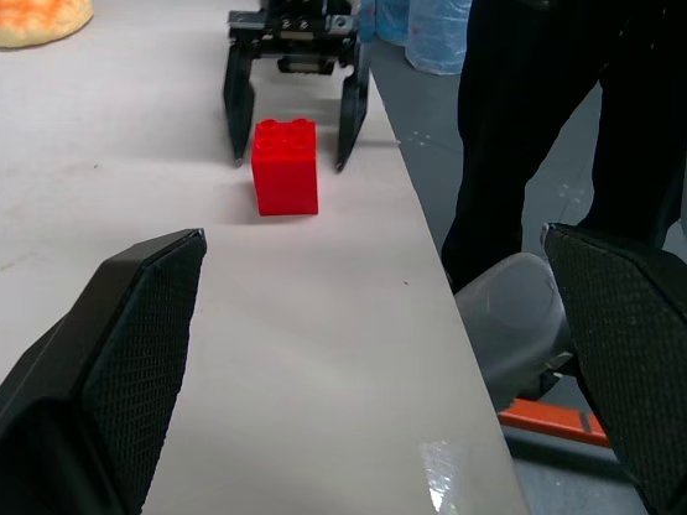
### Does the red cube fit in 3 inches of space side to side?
Yes

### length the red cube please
About 1.8 inches

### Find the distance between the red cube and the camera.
About 8.7 inches

